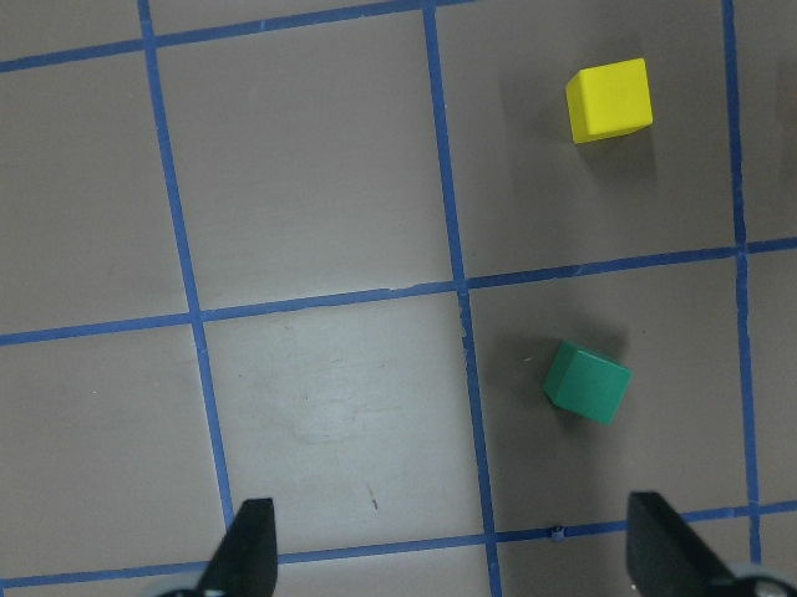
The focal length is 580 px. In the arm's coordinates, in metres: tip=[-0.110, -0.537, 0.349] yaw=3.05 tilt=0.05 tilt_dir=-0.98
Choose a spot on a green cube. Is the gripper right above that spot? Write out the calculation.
Green cube: at (585, 382)
Where the gripper would land: (431, 334)
Gap right in the image: about 0.124 m
Gap up in the image: about -0.034 m
Image right, in the arm's axes = (cos(yaw), sin(yaw)) = (cos(3.05), sin(3.05)) = (-0.996, 0.091)
Image up, in the arm's axes = (-sin(yaw), cos(yaw)) = (-0.091, -0.996)
Move = gap right * image right + gap up * image up = 0.124 * (-0.996, 0.091) + (-0.034) * (-0.091, -0.996) = (-0.120, 0.045) m
New position = tip + move = (-0.110, -0.537) + (-0.120, 0.045) = (-0.230, -0.492) m
Distance to move = sqrt((-0.120)^2 + 0.045^2) = 0.128 m
Lined up (within 0.02 m)? 0.128 >= 0.02, so no
